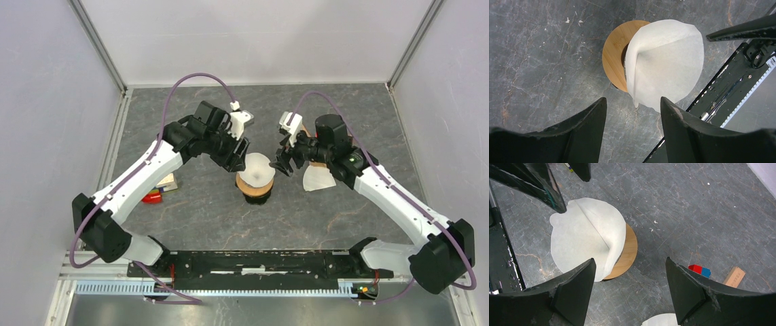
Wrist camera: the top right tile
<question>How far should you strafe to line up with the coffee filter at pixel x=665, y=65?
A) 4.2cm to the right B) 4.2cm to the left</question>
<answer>A</answer>
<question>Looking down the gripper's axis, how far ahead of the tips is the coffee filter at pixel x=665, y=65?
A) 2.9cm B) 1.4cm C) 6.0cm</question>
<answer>C</answer>
